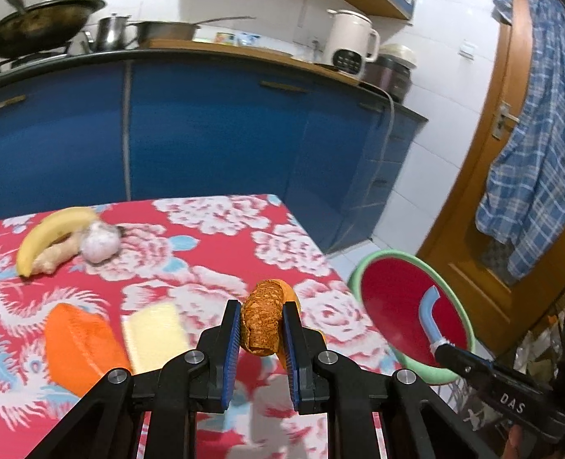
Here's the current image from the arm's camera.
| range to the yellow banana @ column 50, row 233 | 223 millimeters |
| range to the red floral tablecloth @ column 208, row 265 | 290 millimeters |
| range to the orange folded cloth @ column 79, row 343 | 134 millimeters |
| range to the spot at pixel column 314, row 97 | 640 millimeters |
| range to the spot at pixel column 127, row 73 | 345 millimeters |
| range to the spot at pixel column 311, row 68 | 557 millimeters |
